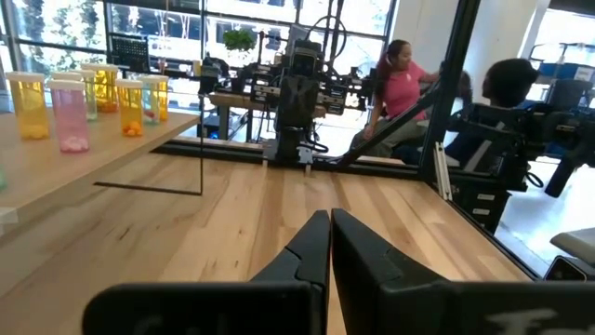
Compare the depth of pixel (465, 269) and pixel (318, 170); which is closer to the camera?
pixel (465, 269)
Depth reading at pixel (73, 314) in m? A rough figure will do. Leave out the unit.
0.28
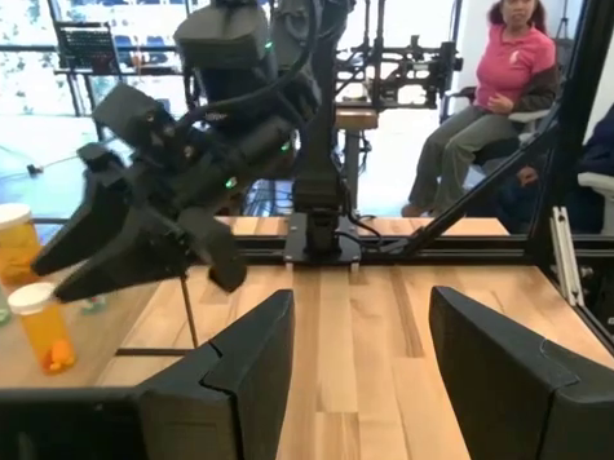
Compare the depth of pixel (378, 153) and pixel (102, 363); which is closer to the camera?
pixel (102, 363)
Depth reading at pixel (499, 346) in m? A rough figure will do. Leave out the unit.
0.07
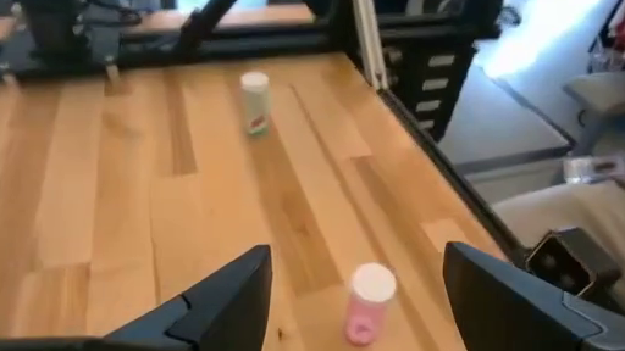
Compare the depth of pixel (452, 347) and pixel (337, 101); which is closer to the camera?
pixel (452, 347)
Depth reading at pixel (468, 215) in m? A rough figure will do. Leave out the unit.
0.36
